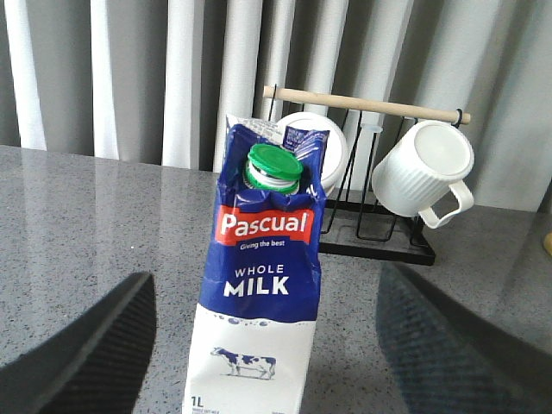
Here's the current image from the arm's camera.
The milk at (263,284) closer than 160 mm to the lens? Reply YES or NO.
NO
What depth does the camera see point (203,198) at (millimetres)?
598 mm
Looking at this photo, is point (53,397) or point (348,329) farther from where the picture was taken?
point (348,329)
